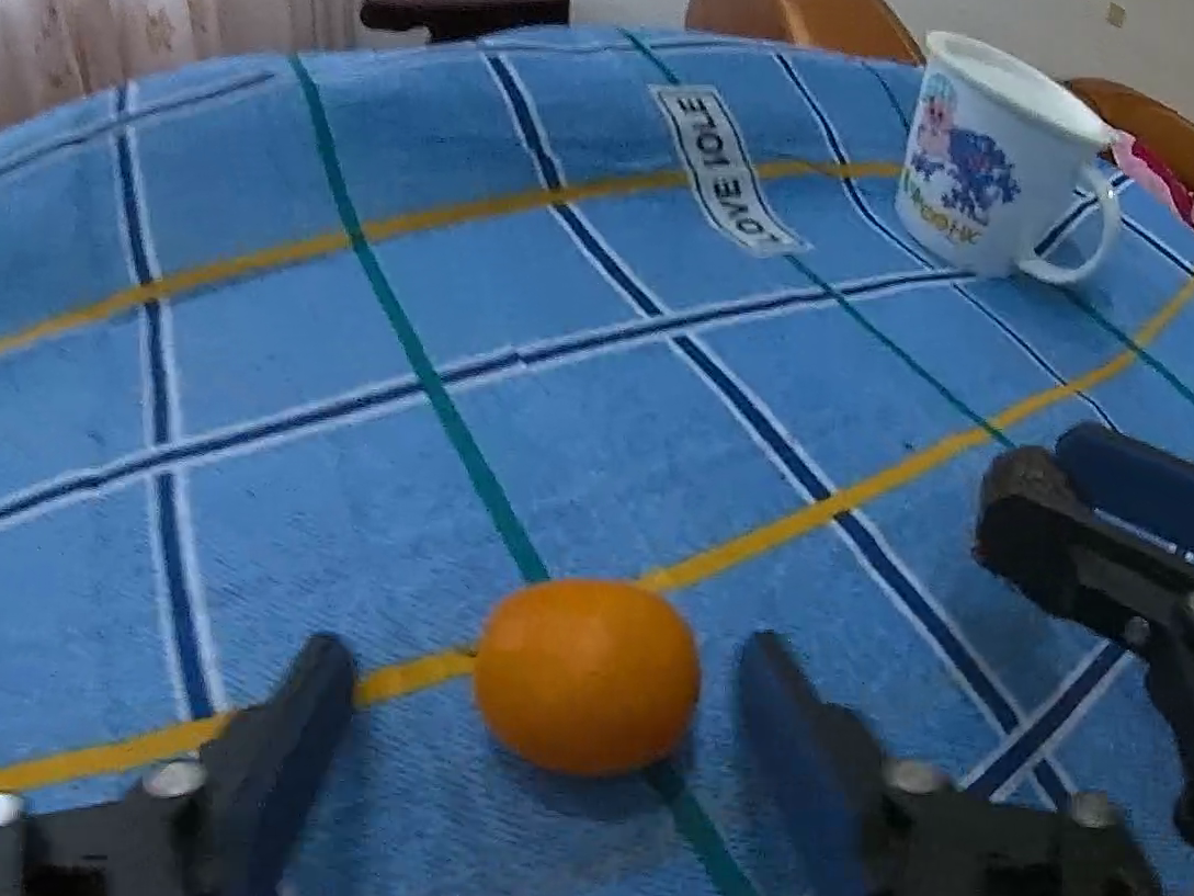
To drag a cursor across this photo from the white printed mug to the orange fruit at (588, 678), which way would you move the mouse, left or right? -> Left
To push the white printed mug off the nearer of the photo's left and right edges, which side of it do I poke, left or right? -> Left
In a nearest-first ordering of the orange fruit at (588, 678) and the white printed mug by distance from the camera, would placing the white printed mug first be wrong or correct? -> Wrong
